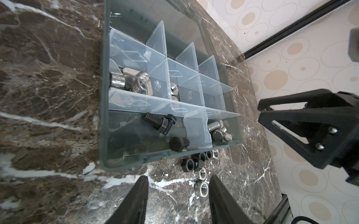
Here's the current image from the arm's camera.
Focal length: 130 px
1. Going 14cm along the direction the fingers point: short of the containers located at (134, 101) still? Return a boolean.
false
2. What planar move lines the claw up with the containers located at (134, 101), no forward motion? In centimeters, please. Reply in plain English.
Adjust 4.9cm left and 3.3cm up.
